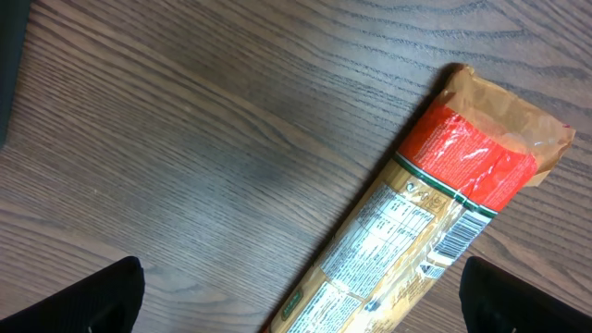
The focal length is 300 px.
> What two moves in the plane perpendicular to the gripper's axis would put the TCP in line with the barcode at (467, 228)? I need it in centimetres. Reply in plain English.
The alignment correction needed for the barcode at (467, 228) in gripper coordinates is 11.6 cm right and 5.4 cm down.
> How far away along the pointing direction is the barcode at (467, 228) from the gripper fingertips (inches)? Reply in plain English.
To be level with the barcode at (467, 228), the gripper must still advance 3.6 in.
